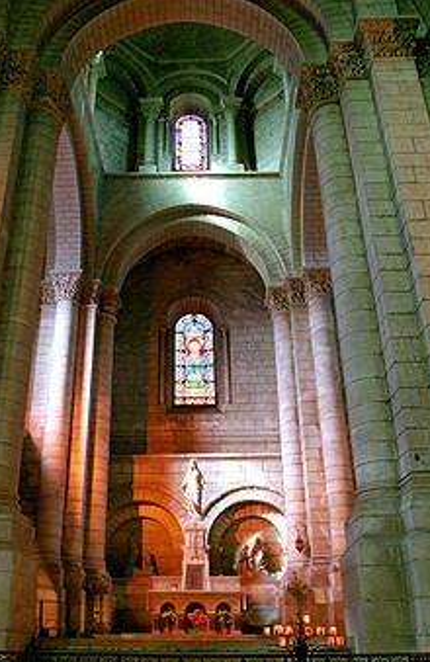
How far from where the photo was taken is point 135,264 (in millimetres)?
17106

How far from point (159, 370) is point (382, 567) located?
1146cm

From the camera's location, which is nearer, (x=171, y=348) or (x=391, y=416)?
(x=391, y=416)

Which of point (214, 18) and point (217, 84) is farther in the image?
point (217, 84)

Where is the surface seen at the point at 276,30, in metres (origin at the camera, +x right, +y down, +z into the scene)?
(1.09, -5.29, 11.10)

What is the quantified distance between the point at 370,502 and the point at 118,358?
11.5 m

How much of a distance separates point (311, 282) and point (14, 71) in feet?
24.7

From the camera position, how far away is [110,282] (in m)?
14.8

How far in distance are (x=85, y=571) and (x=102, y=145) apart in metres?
11.6

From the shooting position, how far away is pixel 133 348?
1718 centimetres

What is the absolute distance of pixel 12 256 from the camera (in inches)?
324

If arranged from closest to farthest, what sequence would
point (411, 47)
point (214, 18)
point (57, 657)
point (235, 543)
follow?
point (57, 657) < point (411, 47) < point (214, 18) < point (235, 543)

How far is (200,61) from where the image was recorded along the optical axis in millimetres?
19087

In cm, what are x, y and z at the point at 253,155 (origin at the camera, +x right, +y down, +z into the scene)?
(114, -519, 1830)

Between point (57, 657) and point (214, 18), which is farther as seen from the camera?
point (214, 18)

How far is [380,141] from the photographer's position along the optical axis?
8579mm

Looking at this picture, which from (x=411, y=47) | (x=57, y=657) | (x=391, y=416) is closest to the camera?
(x=57, y=657)

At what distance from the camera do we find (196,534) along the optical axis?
540 inches

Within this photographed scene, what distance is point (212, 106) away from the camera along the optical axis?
1885 cm

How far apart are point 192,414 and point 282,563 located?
462 cm

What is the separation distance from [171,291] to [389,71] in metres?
10.2

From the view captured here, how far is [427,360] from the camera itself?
269 inches

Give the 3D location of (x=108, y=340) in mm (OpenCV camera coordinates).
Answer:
(-2603, 289, 14223)
